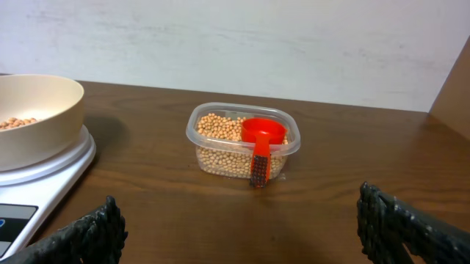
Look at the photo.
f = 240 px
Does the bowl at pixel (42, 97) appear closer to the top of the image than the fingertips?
Yes.

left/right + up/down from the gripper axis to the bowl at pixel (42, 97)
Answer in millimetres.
To line the gripper up with the bowl at pixel (42, 97) in its own frame, it should move 288 millimetres to the left and 31 millimetres down.

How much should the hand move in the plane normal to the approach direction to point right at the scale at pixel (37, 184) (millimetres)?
Move 230 millimetres to the left and 101 millimetres down.

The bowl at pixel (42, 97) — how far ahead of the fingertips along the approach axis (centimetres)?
Approx. 27.0 centimetres.

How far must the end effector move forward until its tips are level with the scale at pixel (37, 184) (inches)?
6.0 inches or so.

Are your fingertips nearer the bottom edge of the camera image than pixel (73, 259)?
No.

